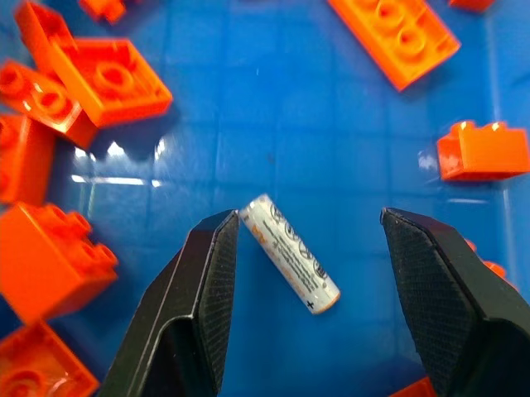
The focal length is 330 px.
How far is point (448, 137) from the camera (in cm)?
14.0
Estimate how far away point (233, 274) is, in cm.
9.5
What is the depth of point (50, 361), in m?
0.102
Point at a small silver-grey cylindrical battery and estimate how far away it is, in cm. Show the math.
Location: (290, 254)
Opposite edges: (250, 202), (330, 307)
Size in pixels = sqrt((330 - 250)**2 + (307 - 202)**2) = 132 px
Real size ~ 4.8 cm
Distance = focal length * real size / size in pixels = 330 * 4.8 / 132 = 12.0 cm
